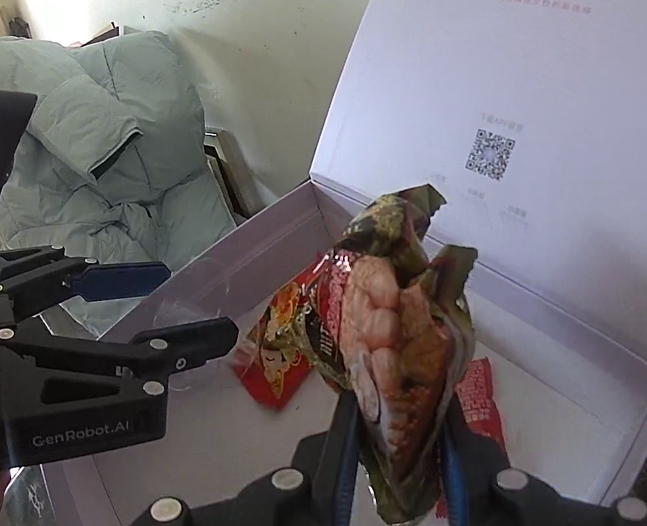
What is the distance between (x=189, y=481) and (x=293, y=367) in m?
0.086

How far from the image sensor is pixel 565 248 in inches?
5.25

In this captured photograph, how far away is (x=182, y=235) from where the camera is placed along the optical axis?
0.738 metres

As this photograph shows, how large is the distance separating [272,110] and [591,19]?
0.552 meters

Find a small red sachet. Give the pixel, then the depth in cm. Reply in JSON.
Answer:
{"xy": [479, 388], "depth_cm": 17.3}

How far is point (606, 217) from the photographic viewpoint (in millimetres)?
120

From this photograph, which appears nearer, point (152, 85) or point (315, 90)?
point (315, 90)

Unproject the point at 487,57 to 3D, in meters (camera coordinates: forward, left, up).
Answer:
(0.153, -0.069, 0.095)

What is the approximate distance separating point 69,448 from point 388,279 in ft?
0.352

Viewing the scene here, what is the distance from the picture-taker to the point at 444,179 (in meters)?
0.174

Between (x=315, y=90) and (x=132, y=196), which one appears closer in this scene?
(x=315, y=90)

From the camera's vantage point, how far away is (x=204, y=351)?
0.165 meters

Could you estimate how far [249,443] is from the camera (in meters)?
0.192

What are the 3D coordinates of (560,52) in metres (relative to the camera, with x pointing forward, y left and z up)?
(0.127, -0.091, 0.090)

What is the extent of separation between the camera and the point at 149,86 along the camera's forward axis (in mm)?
642

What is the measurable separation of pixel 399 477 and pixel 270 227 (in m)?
0.178

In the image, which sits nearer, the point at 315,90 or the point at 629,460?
the point at 629,460

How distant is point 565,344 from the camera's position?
0.143 meters
